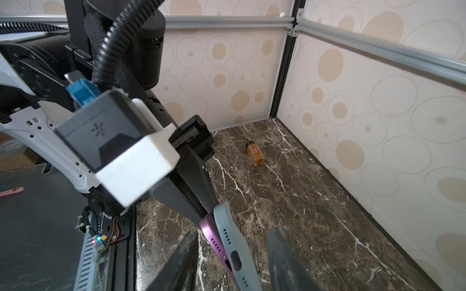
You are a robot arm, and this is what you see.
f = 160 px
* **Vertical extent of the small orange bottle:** 4.4 cm
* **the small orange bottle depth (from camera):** 67.1 cm
